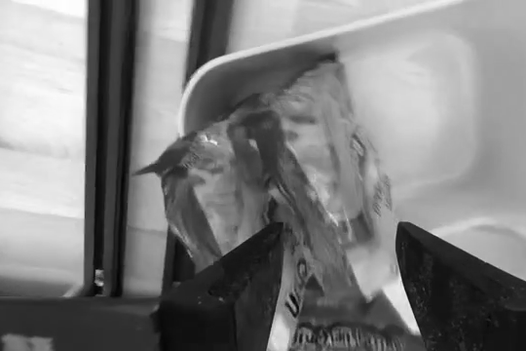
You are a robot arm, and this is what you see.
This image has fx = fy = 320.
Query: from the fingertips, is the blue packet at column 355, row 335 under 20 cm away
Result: yep
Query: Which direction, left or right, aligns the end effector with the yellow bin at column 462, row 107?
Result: right
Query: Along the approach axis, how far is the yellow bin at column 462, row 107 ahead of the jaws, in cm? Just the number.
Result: 15.1
